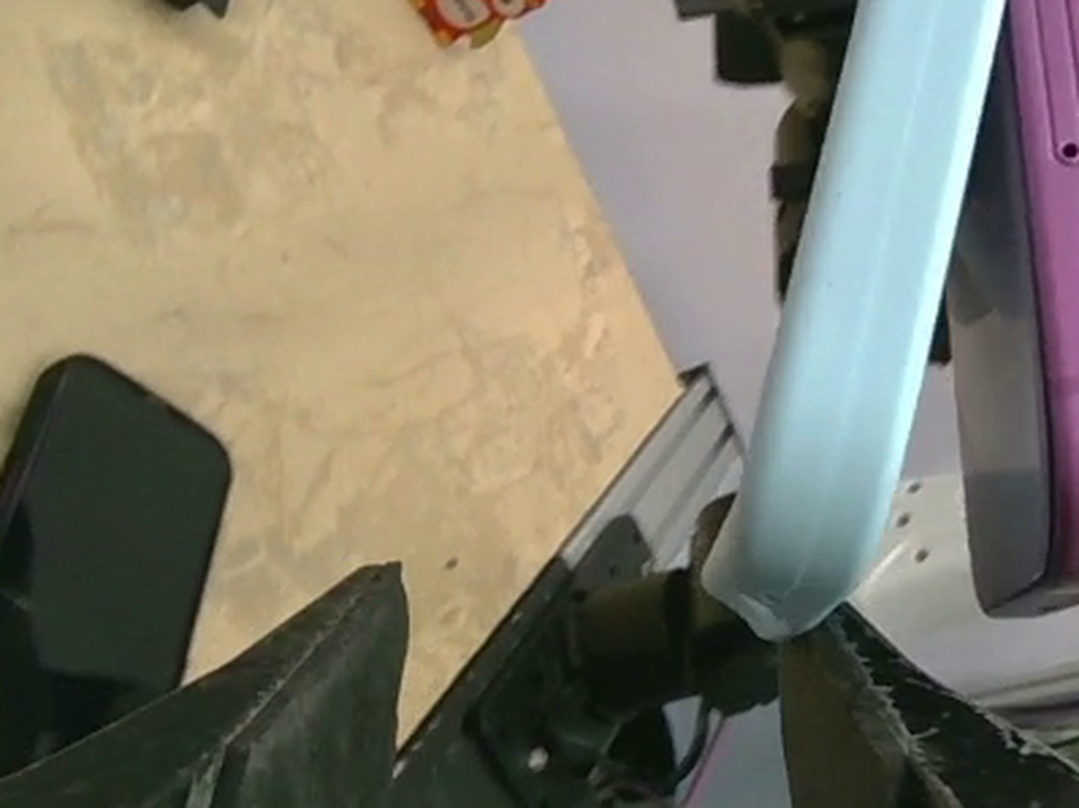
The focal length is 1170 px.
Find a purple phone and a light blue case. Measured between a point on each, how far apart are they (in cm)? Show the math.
Purple phone: pixel (1050, 380), depth ≈ 9.3 cm
Light blue case: pixel (828, 494), depth ≈ 10.2 cm
Gap across the image ≈ 1.9 cm
Depth gap = 10.2 − 9.3 = 0.9 cm
Total distance = √(gap across the image² + depth gap²) = √(1.9² + 0.9²) = 2.1 cm
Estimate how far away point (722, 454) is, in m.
0.824
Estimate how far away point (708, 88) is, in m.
0.751
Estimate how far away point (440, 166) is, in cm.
62.3
